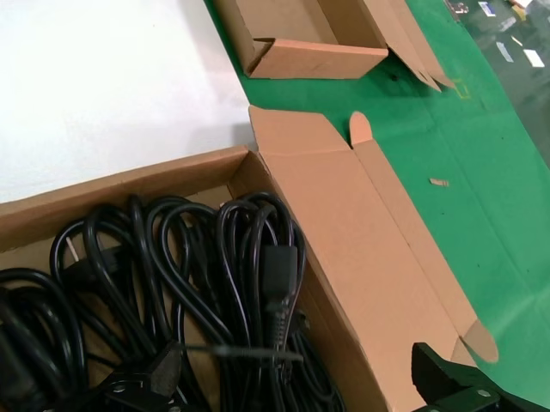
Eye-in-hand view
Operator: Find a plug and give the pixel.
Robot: (x=279, y=293)
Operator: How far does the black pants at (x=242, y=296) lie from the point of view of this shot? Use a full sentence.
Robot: I don't see any black pants in this image.
